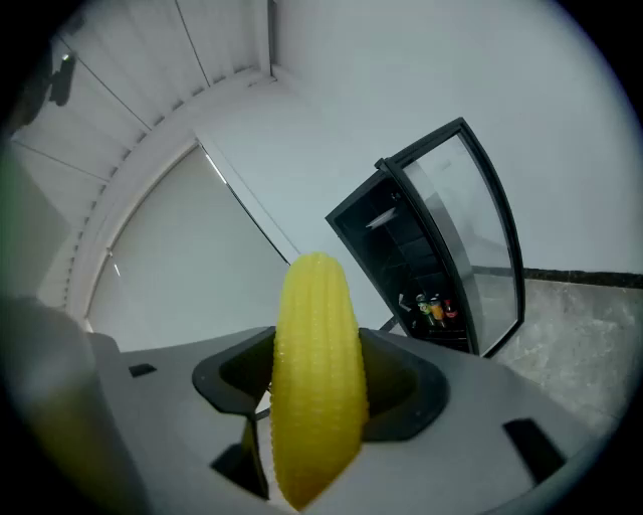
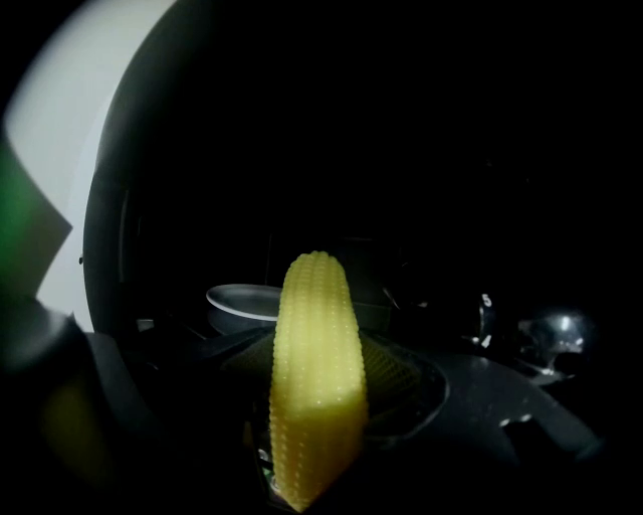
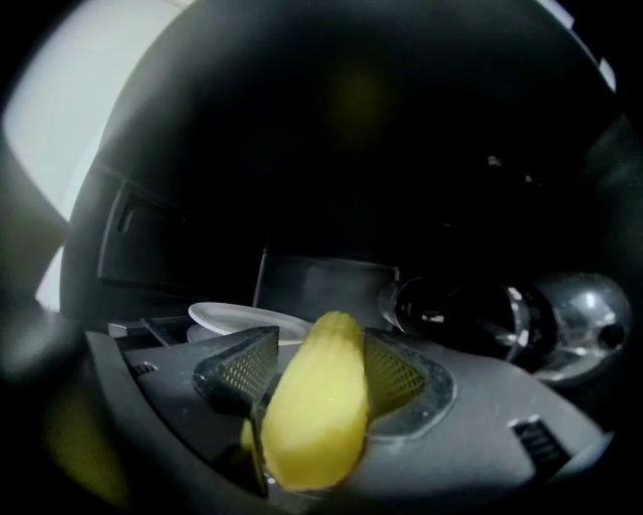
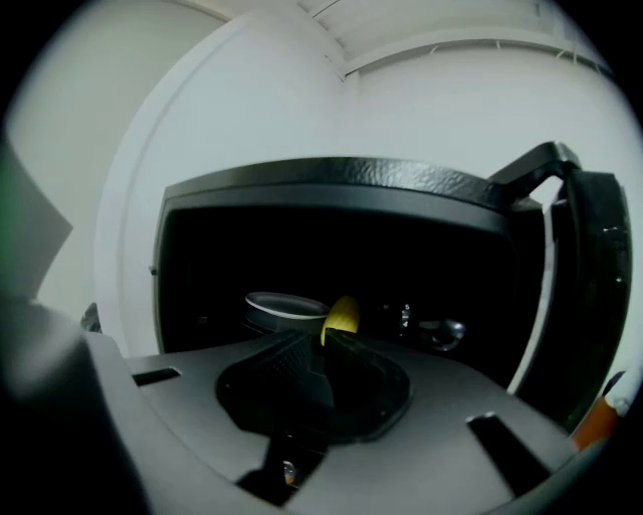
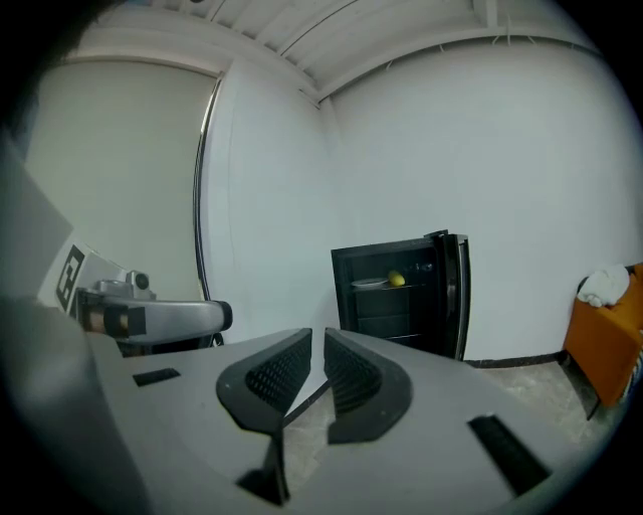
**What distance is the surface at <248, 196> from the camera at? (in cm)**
~69.3 cm

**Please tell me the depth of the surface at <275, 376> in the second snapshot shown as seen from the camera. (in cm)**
~6.5 cm

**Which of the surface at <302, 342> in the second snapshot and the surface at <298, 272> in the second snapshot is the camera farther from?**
the surface at <298, 272> in the second snapshot

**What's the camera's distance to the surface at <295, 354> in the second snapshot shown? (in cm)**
~7.0 cm

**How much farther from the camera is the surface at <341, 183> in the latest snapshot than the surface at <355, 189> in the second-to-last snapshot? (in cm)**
118.4 cm

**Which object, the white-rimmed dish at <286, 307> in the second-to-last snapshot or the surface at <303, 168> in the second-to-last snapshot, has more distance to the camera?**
the white-rimmed dish at <286, 307> in the second-to-last snapshot

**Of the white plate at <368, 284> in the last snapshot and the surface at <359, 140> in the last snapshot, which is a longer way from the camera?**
the surface at <359, 140> in the last snapshot

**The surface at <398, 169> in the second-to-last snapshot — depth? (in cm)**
~7.4 cm

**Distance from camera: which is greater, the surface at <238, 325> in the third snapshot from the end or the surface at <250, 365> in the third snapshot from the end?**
the surface at <238, 325> in the third snapshot from the end

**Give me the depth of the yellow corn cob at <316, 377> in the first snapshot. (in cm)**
~6.2 cm

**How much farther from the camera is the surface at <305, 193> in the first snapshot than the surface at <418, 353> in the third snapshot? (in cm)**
101.9 cm

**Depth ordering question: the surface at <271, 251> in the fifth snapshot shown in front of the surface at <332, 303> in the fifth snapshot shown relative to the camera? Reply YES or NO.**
YES

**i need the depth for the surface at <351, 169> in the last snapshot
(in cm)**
~120.8 cm

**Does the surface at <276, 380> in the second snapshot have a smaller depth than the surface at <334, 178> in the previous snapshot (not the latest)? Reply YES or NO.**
YES

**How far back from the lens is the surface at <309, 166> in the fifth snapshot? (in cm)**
~108.0 cm

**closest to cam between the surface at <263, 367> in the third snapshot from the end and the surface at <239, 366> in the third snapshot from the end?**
the surface at <239, 366> in the third snapshot from the end

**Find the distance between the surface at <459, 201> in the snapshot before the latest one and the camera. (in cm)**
~6.7 cm

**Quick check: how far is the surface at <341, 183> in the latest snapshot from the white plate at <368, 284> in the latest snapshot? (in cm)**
~97.5 cm

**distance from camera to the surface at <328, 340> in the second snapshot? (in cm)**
~7.4 cm

